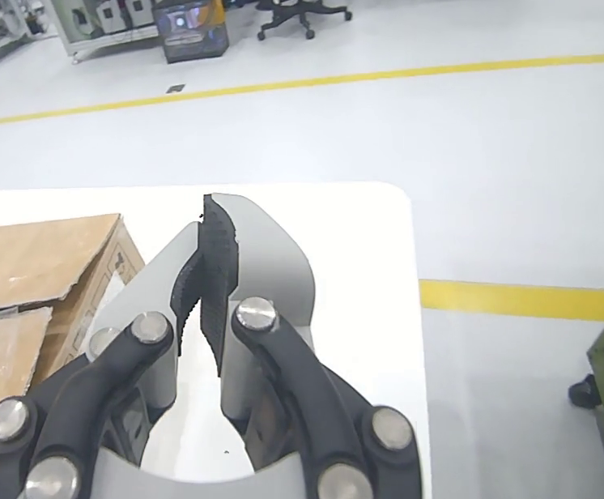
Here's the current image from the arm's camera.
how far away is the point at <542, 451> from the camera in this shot 0.90 m
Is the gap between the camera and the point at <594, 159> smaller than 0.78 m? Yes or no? no
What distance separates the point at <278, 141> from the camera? 1.86 m
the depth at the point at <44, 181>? 1.82 m
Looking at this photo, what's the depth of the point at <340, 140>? 1.81 m
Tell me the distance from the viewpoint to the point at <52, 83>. 2.90 m
